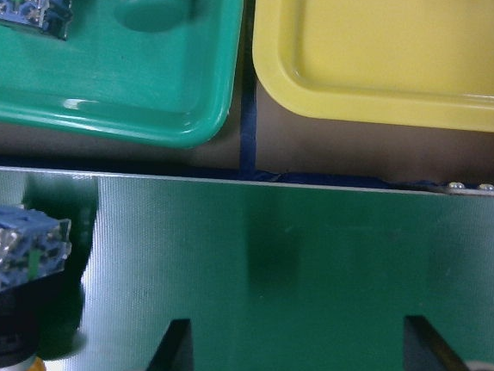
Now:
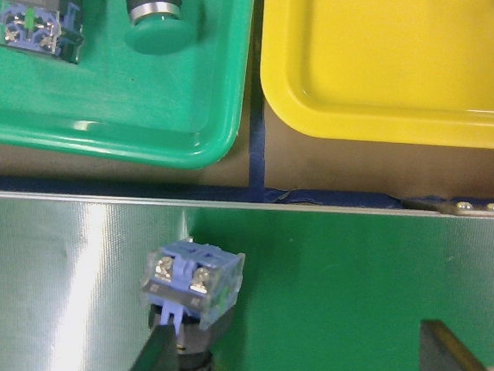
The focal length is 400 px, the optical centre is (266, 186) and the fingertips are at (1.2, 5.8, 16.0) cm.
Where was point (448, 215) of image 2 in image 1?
[440, 194]
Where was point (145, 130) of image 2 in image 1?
[134, 109]
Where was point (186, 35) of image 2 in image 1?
[177, 11]
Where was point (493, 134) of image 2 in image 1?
[487, 117]
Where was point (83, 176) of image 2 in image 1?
[69, 155]
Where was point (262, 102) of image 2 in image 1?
[254, 82]
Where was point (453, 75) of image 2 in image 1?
[447, 59]
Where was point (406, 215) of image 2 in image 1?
[398, 193]
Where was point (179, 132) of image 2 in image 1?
[169, 112]
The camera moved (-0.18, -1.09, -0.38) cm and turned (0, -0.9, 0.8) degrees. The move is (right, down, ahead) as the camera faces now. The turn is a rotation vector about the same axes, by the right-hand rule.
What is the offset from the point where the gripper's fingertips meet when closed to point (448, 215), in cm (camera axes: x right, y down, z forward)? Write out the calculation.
In image 1: (440, 194)
Lens distortion: small
Without the rotation = (440, 194) rotated by (0, 0.9, -0.8) degrees = (448, 192)
Parallax in y = 192 - 215 = -23 px
Pixels from centre = 192 - 186 = 6 px
Depth = (focal length · move down - pixels from centre · move ahead) / parallax = (400 · (-1.09) - 6 · (-0.38)) / (-23) = (-436 - (-2.28)) / (-23) = -433.72 / (-23) = 18.9 cm
Right of the camera = (x - centre x) · depth / focal length = (448 - 266) · 18.9 / 400 = 8.6 cm
Down from the camera = (y - centre y) · depth / focal length = (215 - 186) · 18.9 / 400 = 1.4 cm
From the fingertips = (right, down, depth) - fingertips = (8.6, 1.4, 18.9) - (1.2, 5.8, 16.0) = (7.4, -4.4, 2.9) cm
Between the fingers? no
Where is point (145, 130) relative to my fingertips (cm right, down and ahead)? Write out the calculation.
In image 1: (134, 109)
Lens distortion: small
Without the rotation = (134, 109) rotated by (0, 0.9, -0.8) degrees = (140, 111)
Parallax in y = 111 - 130 = -19 px
Pixels from centre = 111 - 186 = -75 px
Depth = (focal length · move down - pixels from centre · move ahead) / parallax = (400 · (-1.09) - (-75) · (-0.38)) / (-19) = (-436 - 28.5) / (-19) = -464.5 / (-19) = 24.4 cm
Right of the camera = (x - centre x) · depth / focal length = (145 - 266) · 24.4 / 400 = -7.4 cm
Down from the camera = (y - centre y) · depth / focal length = (130 - 186) · 24.4 / 400 = -3.4 cm
From the fingertips = (right, down, depth) - fingertips = (-7.4, -3.4, 24.4) - (1.2, 5.8, 16.0) = (-8.6, -9.2, 8.4) cm
Between the fingers? no
